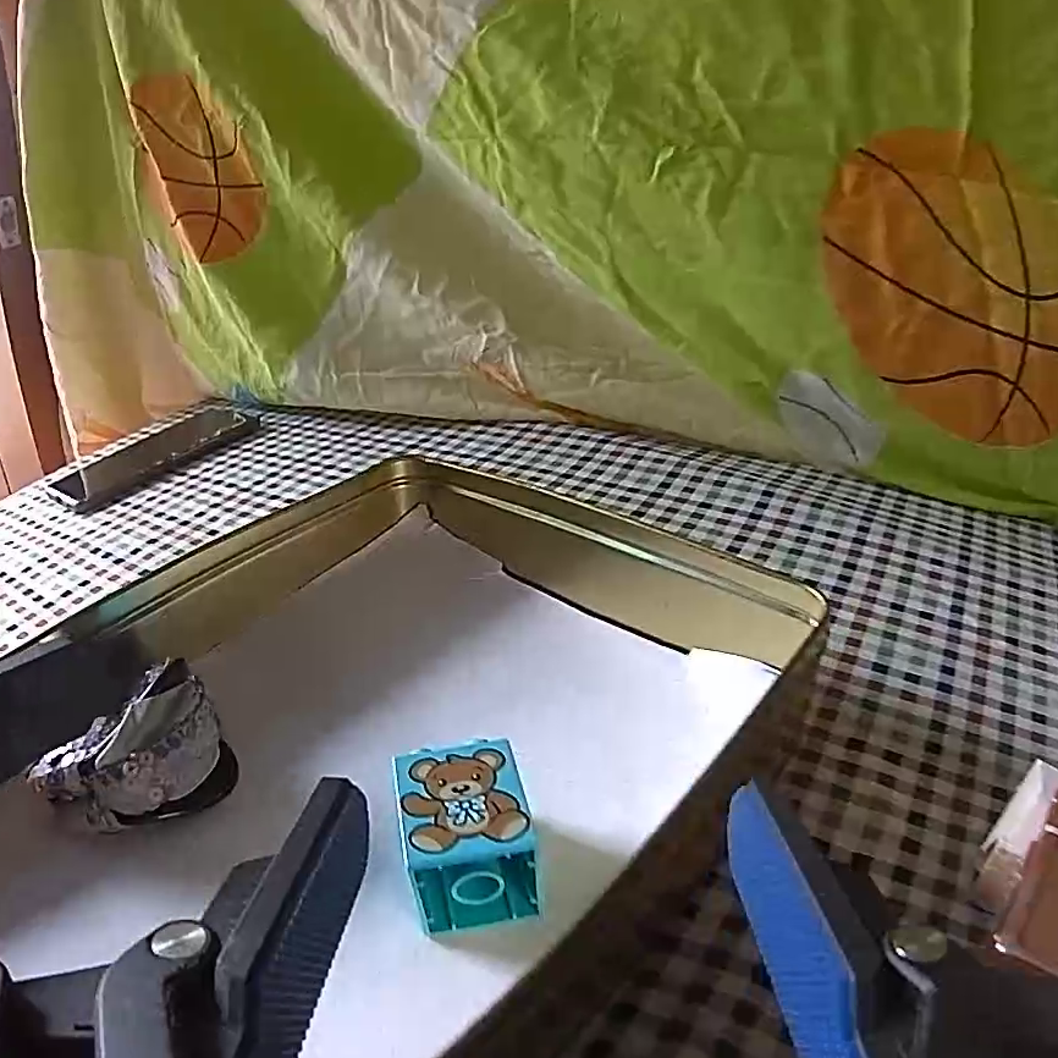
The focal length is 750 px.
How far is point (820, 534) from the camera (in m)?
0.357
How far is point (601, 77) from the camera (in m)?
0.320
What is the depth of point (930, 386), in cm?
33.7
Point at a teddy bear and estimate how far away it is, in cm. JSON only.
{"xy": [467, 839], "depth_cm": 16.6}
